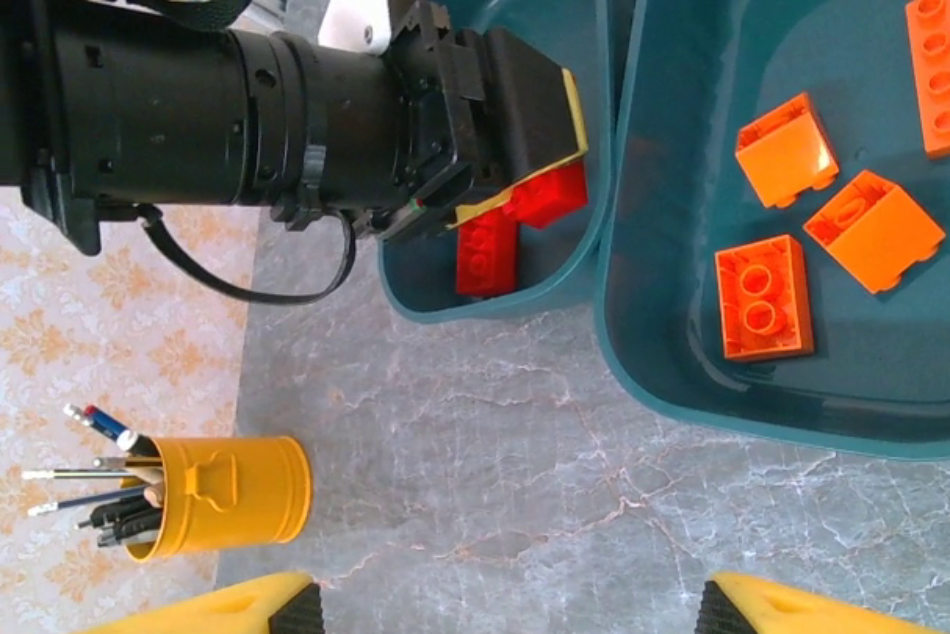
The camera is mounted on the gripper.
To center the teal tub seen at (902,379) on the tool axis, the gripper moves 15.5 cm right and 3.5 cm down.
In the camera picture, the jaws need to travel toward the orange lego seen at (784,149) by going up.
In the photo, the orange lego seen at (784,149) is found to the right of the gripper.
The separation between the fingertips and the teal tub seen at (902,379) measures 21.5 cm.
